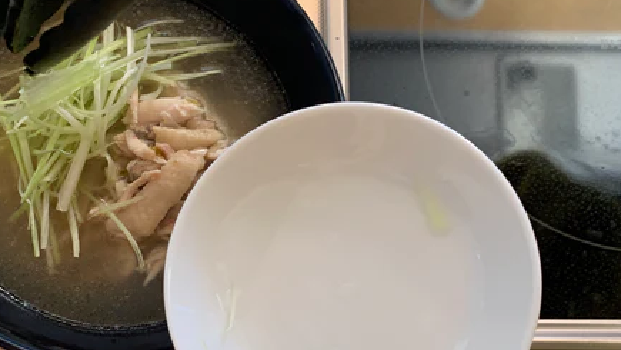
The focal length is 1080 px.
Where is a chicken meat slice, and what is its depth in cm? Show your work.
Location: (160, 195)
Edge pixels: (119, 232), (197, 155)
Size in pixels = sqrt((197 - 119)^2 + (232 - 155)^2) = 110 px
Real size: about 4.1 cm
Distance from the camera = focal length * real size / size in pixels = 1080 * 4.1 / 110 = 40.3 cm
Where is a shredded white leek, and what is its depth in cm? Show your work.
Location: (77, 125)
Edge pixels: (12, 219), (172, 19)
Size in pixels = sqrt((172 - 12)^2 + (219 - 19)^2) = 256 px
Real size: about 9.8 cm
Distance from the camera = focal length * real size / size in pixels = 1080 * 9.8 / 256 = 41.3 cm
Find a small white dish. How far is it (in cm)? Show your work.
Location: (353, 283)
Edge pixels: (164, 289), (538, 277)
Size in pixels = sqrt((538 - 164)^2 + (289 - 277)^2) = 374 px
Real size: about 12.1 cm
Distance from the camera = focal length * real size / size in pixels = 1080 * 12.1 / 374 = 34.9 cm
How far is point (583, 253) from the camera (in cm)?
41.0
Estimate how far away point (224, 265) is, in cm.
35.4
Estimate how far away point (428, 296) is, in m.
0.351
